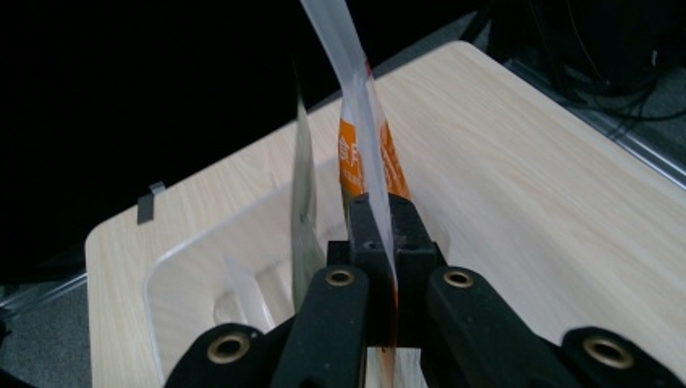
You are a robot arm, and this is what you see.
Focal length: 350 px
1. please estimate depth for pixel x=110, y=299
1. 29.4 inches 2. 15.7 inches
2
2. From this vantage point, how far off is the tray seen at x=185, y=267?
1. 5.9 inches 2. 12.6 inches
2
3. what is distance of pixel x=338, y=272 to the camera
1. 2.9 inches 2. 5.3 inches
1
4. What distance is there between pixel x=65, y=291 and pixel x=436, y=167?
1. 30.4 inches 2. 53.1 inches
2
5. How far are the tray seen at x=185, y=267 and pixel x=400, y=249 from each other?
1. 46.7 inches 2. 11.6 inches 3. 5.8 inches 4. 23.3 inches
2
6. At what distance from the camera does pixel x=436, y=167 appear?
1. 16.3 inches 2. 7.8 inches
1
